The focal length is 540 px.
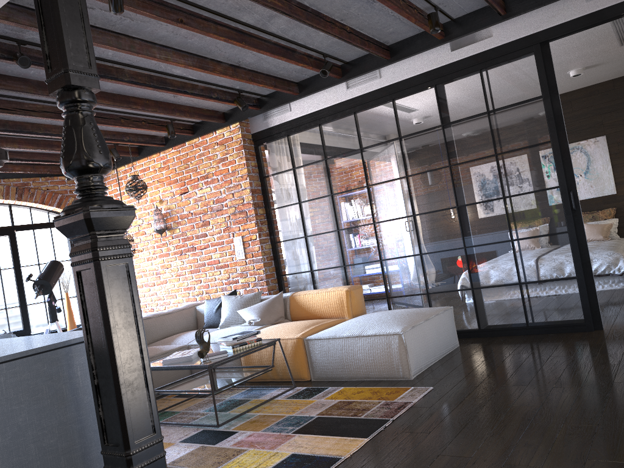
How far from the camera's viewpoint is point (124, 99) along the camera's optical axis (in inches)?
195

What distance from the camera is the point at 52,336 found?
2.33 metres

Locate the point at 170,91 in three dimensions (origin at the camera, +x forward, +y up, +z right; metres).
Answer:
(4.72, 1.28, -1.24)

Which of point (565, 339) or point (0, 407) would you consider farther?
point (565, 339)

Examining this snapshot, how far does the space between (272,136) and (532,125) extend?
2.73m

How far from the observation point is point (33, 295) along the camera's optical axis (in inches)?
1598

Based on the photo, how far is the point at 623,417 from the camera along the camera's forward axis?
2.52m

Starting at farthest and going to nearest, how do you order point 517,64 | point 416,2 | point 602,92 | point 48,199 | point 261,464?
point 602,92 > point 48,199 > point 517,64 > point 416,2 > point 261,464

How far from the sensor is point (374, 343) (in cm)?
394

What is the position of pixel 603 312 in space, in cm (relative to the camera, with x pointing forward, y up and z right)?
(498, -69, 269)

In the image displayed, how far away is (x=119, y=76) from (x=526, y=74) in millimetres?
3311

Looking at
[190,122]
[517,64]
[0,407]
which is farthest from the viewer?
[190,122]

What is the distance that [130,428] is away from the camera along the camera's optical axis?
1.75 m

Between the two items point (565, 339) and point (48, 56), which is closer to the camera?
point (48, 56)

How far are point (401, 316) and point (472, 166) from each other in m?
1.53

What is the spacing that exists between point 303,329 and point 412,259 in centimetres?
134

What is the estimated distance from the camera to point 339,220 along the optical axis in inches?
220

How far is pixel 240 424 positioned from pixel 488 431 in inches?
61.3

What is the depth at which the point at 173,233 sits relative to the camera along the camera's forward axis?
6.72 metres

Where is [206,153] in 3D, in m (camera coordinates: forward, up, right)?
(6.30, 0.98, -1.23)

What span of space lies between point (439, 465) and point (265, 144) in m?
4.37

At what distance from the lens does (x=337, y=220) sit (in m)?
5.60

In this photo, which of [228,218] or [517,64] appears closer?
[517,64]
